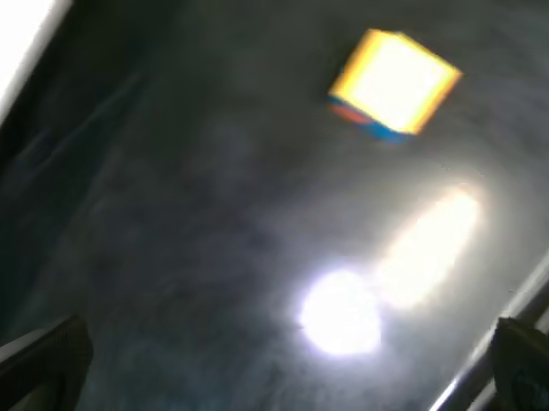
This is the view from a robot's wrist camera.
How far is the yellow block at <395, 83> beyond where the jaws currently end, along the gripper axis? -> 0.175 m
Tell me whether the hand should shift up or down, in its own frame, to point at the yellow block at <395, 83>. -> up
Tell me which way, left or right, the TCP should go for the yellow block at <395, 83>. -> right
